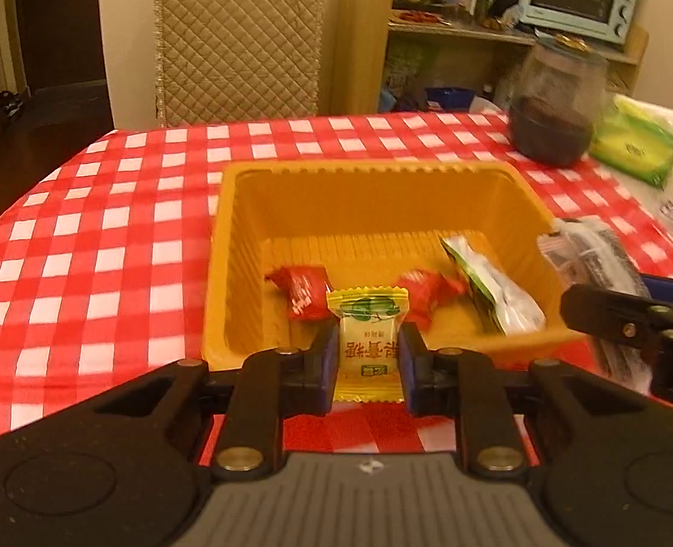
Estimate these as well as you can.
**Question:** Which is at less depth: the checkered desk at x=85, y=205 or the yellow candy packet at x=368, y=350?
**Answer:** the yellow candy packet

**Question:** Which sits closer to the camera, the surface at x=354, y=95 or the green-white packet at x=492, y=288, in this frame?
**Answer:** the green-white packet at x=492, y=288

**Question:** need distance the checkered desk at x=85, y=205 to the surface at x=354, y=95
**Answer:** 898 mm

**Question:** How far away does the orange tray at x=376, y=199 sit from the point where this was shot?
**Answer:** 397 mm

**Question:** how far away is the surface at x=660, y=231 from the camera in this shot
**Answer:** 434 mm

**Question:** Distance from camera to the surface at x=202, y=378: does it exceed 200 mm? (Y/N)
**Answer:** N

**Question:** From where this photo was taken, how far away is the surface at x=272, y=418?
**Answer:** 77 mm

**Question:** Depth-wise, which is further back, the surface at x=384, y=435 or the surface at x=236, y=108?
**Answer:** the surface at x=236, y=108

